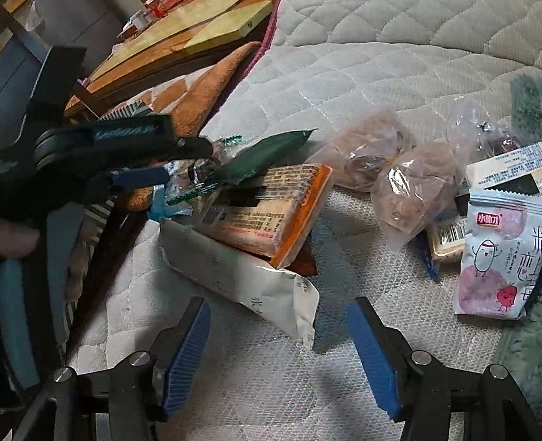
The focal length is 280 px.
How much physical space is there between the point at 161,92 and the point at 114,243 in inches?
10.58

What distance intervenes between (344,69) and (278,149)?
16.6cm

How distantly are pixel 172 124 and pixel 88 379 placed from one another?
0.140m

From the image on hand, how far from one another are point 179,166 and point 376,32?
0.305 m

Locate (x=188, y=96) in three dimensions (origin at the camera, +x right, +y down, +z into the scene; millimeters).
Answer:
(-115, -174, 352)

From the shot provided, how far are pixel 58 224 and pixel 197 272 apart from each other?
0.350 ft

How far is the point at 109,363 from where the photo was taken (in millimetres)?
222

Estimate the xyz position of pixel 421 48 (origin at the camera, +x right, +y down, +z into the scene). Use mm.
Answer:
(186, -217, 264)

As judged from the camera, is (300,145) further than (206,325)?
Yes

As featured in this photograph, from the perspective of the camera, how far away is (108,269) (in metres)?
0.290

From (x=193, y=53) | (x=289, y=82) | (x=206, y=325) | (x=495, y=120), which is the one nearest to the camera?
(x=206, y=325)

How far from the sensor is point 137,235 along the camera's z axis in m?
0.295

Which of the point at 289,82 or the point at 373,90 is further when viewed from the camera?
the point at 289,82

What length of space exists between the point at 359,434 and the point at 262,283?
114mm

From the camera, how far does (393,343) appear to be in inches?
3.16

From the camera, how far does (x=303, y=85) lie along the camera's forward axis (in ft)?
0.949

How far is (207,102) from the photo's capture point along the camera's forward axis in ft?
1.100

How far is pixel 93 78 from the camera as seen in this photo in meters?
1.112

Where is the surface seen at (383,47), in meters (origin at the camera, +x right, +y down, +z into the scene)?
(0.143, -0.223, 0.289)

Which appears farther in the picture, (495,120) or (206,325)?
(495,120)

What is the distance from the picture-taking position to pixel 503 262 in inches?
4.24

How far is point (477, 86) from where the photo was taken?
0.686ft

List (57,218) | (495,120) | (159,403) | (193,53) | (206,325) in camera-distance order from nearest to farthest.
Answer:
(159,403) → (206,325) → (57,218) → (495,120) → (193,53)
